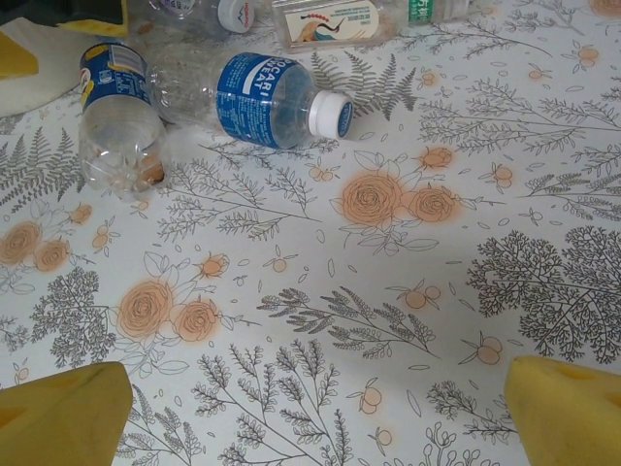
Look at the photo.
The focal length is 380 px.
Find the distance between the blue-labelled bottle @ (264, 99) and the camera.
9.8 in.
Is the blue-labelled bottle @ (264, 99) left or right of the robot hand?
Left.
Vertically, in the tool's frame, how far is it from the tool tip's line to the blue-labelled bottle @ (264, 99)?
1.8 in up.
